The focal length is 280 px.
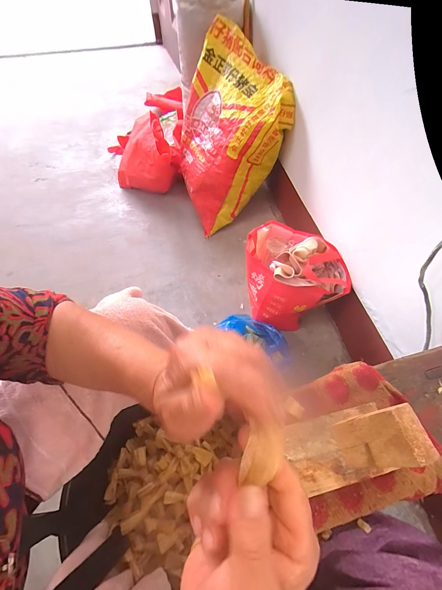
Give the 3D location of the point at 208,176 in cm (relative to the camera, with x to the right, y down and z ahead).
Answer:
(-4.8, -44.1, 102.9)

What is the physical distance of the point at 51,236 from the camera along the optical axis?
1.163m

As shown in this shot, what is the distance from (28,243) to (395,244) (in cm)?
133.5

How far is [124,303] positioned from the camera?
0.398 metres

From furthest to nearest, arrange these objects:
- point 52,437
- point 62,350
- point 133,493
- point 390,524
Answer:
1. point 390,524
2. point 133,493
3. point 52,437
4. point 62,350

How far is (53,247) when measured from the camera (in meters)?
1.144

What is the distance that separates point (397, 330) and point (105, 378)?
0.624 metres

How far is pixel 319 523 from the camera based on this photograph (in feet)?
0.980

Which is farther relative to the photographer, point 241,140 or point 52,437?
point 241,140

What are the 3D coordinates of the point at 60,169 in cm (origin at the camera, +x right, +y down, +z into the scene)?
(-84.0, -65.5, 143.8)

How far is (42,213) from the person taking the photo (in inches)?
47.60

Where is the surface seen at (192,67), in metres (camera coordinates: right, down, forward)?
(-0.127, -1.000, 1.209)

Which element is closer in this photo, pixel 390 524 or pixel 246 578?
pixel 246 578

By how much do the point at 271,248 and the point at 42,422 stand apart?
67.7 centimetres

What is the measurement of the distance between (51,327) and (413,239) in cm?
70.3

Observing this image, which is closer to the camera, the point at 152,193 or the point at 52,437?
the point at 52,437

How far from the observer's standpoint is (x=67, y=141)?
5.176ft

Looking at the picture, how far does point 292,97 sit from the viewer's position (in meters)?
0.857

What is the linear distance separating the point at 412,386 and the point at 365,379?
0.218ft

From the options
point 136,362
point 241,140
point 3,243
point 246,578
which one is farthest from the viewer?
point 3,243

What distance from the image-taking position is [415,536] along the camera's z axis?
56.0cm

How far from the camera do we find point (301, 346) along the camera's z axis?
0.837 metres
